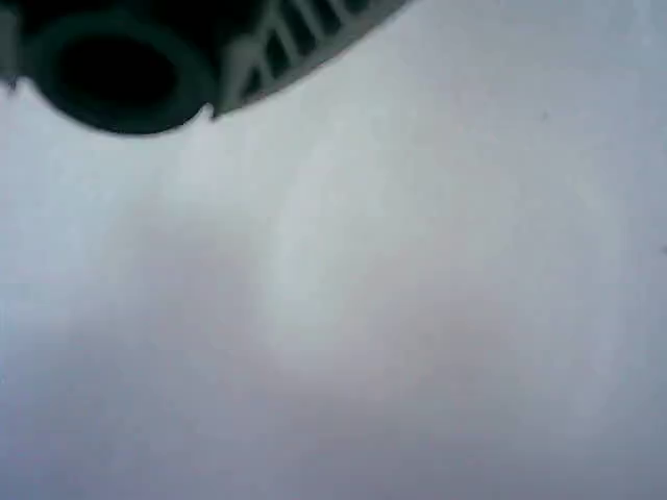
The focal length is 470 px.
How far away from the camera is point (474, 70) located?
0.496 ft

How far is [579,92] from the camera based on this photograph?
152 millimetres

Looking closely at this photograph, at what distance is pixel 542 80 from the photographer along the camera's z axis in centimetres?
15.1

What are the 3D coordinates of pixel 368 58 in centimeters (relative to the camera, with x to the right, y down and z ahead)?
(1.3, -5.9, 15.2)

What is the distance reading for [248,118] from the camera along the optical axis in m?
0.16

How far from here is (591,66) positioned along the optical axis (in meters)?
0.15

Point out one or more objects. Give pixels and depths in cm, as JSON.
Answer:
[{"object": "sleeve", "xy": [116, 116], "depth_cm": 8.5}]

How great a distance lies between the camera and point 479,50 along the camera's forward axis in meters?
0.15

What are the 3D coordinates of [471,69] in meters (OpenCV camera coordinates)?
(0.046, -0.055, 0.151)

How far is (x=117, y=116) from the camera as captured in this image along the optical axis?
0.09 metres

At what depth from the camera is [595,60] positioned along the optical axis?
148 millimetres
